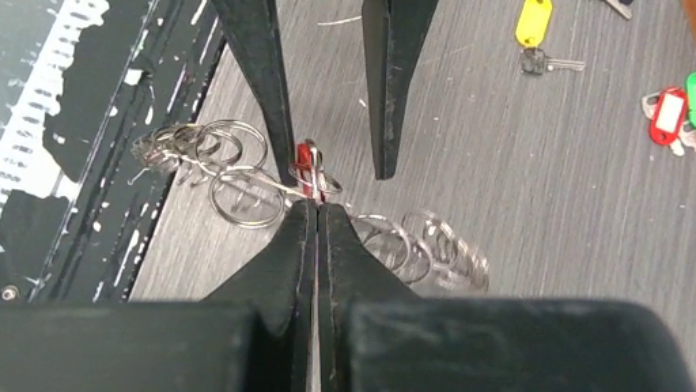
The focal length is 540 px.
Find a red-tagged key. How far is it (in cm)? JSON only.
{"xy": [669, 116], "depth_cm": 41.8}
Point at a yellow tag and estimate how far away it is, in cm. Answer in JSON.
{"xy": [537, 11], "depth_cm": 43.2}
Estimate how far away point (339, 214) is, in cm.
13.3
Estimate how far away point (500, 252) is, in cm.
39.5
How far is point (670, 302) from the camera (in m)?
0.394
